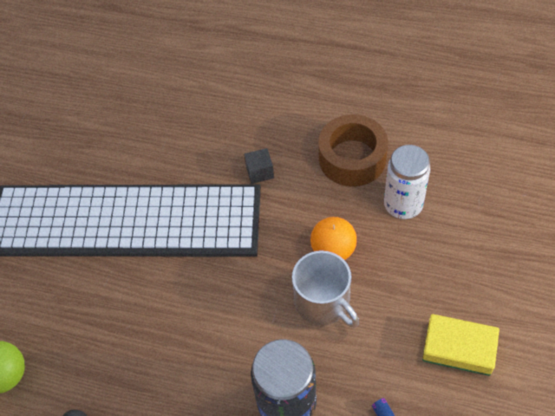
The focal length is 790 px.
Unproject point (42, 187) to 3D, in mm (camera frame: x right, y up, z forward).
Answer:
(-388, 34, 1311)

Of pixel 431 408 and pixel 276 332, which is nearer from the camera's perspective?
pixel 431 408

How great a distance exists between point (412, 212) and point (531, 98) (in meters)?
0.33

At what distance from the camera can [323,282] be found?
1.20m

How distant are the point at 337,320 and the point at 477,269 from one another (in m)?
0.23

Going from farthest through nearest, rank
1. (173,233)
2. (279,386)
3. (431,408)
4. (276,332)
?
(173,233), (276,332), (431,408), (279,386)

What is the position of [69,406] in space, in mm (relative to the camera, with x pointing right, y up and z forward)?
(-294, -282, 1122)

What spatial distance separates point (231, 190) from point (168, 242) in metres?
0.14

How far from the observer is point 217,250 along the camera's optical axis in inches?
48.42

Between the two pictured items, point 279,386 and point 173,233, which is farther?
point 173,233

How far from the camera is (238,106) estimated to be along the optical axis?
140.1 cm

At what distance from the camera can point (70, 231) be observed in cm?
125.9

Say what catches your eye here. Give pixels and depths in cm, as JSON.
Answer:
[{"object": "keyboard", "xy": [129, 220], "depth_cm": 126.4}, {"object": "sponge", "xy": [460, 345], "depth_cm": 110.9}, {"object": "mug", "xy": [322, 285], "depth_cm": 120.0}, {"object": "jar", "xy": [407, 181], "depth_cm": 117.1}]

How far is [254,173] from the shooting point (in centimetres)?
128.8

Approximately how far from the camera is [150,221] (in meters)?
1.26

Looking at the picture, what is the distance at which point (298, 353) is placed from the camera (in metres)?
1.00

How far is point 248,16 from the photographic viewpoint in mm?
1518

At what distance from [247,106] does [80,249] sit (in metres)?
0.39
